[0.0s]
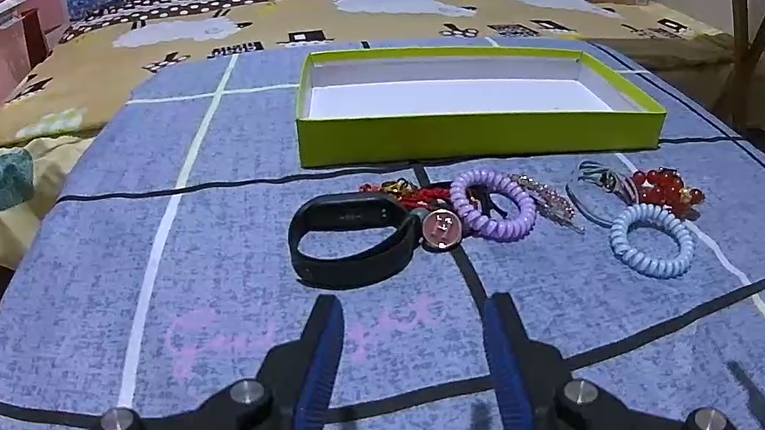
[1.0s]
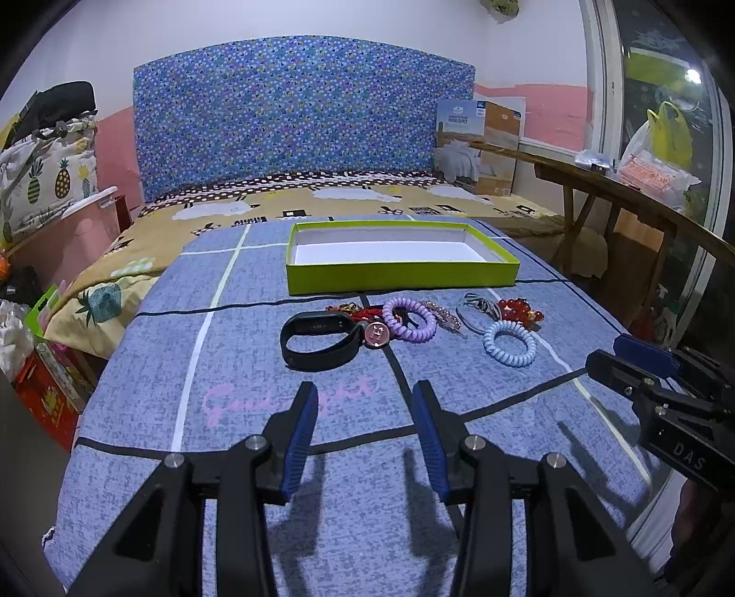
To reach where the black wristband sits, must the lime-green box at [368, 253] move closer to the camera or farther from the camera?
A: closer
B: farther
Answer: A
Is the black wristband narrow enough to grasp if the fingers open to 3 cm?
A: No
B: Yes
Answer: A
